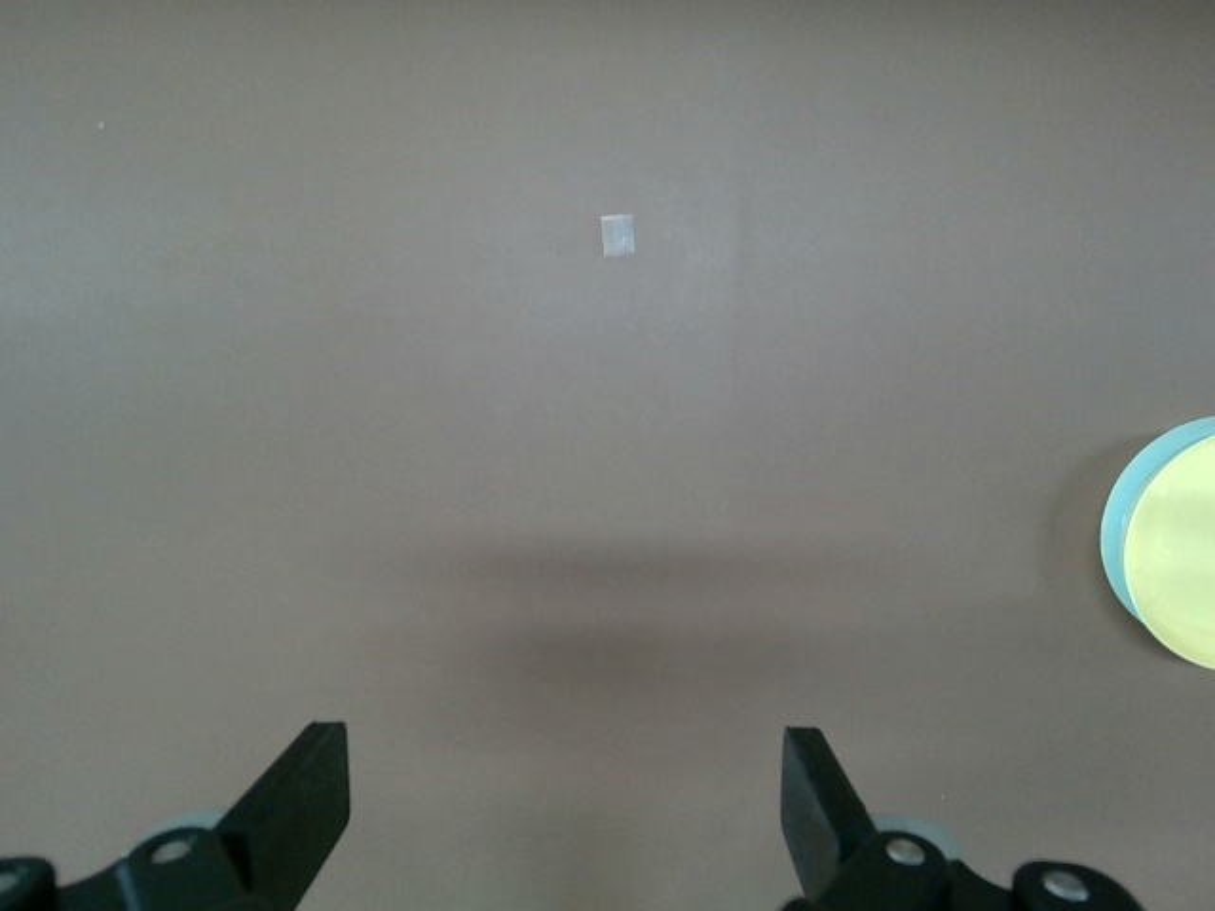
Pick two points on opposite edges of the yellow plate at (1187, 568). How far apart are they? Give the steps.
Actual size ≈ 14.2 cm
Edge pixels: (1169, 462), (1169, 648)
Size in pixels = 648 - 462 = 186 px
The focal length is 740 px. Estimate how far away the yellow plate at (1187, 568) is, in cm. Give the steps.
Distance from the camera = focal length · actual size / size in pixels = 740 · 14.2 / 186 = 56.5 cm
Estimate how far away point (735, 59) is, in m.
0.54
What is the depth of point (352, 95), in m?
0.56
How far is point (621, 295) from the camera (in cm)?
56.7
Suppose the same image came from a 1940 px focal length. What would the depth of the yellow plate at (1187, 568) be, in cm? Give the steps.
Distance from the camera = focal length · actual size / size in pixels = 1940 · 14.2 / 186 = 148.1 cm
